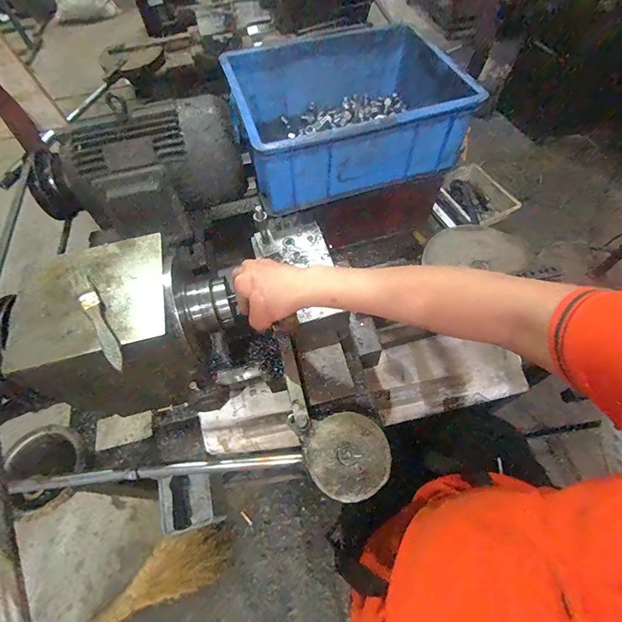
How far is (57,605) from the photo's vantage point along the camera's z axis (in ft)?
3.638

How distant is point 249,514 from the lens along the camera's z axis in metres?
1.191

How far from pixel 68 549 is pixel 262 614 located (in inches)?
27.35

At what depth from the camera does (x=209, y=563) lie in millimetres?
1119

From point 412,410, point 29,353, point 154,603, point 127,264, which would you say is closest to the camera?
point 29,353

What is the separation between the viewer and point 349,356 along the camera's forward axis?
520mm

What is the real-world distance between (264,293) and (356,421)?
201 millimetres

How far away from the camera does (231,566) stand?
44.30 inches

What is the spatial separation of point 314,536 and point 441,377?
0.867 meters

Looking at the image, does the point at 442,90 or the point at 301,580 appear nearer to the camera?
the point at 442,90

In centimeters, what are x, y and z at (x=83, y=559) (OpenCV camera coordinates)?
(-75.6, 82.5, 116.6)

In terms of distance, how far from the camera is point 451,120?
1.933 ft

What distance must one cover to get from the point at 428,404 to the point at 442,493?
15.4 cm

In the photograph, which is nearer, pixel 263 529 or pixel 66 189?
pixel 66 189

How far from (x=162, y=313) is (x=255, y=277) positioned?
113 mm

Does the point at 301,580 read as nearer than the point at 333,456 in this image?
No

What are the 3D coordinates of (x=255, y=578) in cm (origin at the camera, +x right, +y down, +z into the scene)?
(-17.6, 85.6, 112.2)

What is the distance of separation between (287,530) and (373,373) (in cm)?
86.1

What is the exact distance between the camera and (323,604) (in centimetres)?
109.4

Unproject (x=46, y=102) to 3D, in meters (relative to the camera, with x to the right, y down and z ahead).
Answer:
(-0.533, -0.419, 0.707)

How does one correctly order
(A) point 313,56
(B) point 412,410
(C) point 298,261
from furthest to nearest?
(A) point 313,56, (B) point 412,410, (C) point 298,261

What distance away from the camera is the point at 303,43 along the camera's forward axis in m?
0.710

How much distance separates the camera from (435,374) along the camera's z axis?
0.630m
